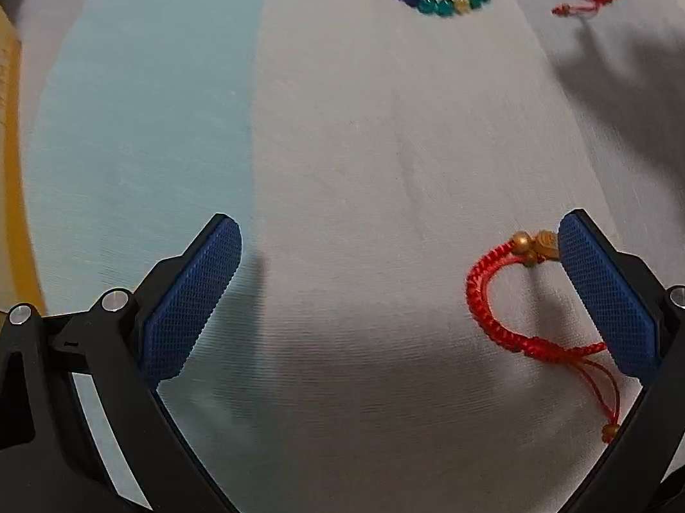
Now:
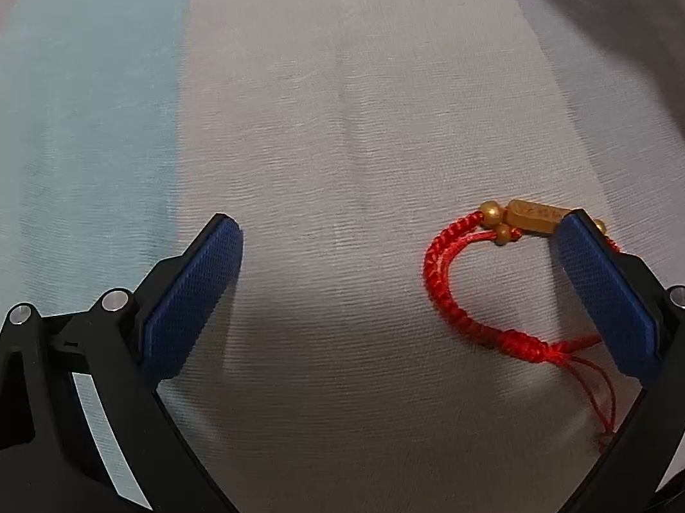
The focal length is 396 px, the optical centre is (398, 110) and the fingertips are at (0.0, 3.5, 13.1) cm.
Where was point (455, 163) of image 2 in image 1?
[493, 199]
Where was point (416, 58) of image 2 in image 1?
[459, 107]
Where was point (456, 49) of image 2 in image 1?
[493, 98]
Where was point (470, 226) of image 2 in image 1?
[504, 252]
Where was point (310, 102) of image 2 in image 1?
[370, 147]
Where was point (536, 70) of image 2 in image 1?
[561, 116]
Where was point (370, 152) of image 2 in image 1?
[423, 190]
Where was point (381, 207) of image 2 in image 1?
[432, 237]
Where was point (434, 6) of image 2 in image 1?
[473, 59]
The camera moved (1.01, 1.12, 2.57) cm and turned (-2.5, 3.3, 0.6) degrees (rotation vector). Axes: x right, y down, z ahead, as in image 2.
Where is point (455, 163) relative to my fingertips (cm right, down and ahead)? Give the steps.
Same point in image 1: (493, 199)
Lens distortion: too large to triangulate
Depth by eye ≈ 12.9 cm
Right of the camera = (x - centre x) * depth / focal length = (455 - 398) * 12.9 / 396 = 1.9 cm
Down from the camera = (y - centre y) * depth / focal length = (163 - 110) * 12.9 / 396 = 1.7 cm
Offset = (right, down, depth) - fingertips = (1.9, 1.7, 12.9) - (0.0, 3.5, 13.1) = (1.9, -1.8, -0.2) cm
Between the fingers? maybe
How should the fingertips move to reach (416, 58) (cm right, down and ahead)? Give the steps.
Same point in image 1: (459, 107)
Lens distortion: small
With the camera's turn undone = (459, 107) rotated by (2.5, -3.3, -0.6) degrees = (436, 89)
Parallax in y = 89 - 58 = 31 px
Pixels from centre = 89 - 110 = -21 px
Depth = (focal length * move down - pixels from centre * move ahead) / parallax = (396 * 1.12 - (-21) * 2.57) / 31 = (443.52 - (-53.97)) / 31 = 497.49 / 31 = 16.0 cm
Right of the camera = (x - centre x) * depth / focal length = (416 - 398) * 16.0 / 396 = 0.7 cm
Down from the camera = (y - centre y) * depth / focal length = (58 - 110) * 16.0 / 396 = -2.1 cm
Offset = (right, down, depth) - fingertips = (0.7, -2.1, 16.0) - (0.0, 3.5, 13.1) = (0.7, -5.6, 2.9) cm
Between the fingers? no
